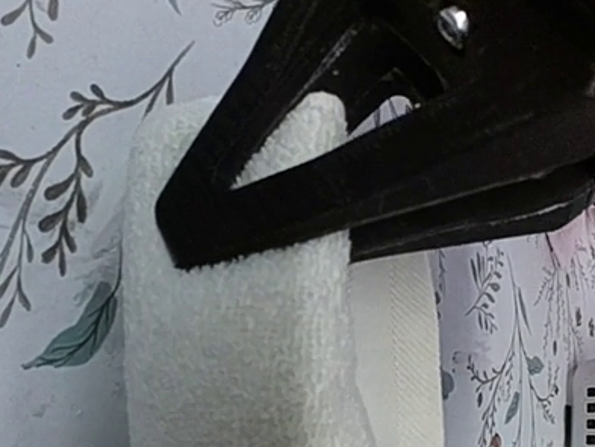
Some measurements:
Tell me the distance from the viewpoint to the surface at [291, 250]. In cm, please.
8.7 centimetres
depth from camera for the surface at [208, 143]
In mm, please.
96 millimetres
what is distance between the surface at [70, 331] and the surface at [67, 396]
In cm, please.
1.4 centimetres
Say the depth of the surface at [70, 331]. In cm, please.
10.3 centimetres
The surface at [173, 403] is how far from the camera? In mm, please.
84 millimetres
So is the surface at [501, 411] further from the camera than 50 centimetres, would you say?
no
